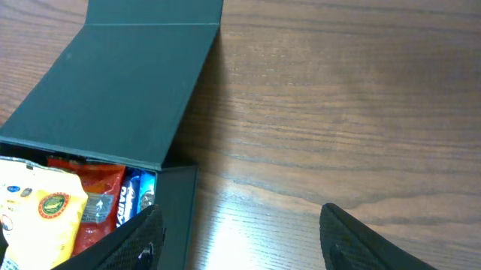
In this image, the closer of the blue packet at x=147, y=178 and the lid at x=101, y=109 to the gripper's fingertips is the blue packet.
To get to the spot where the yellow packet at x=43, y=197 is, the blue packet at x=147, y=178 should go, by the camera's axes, 9 cm left, 1 cm down and 2 cm back.
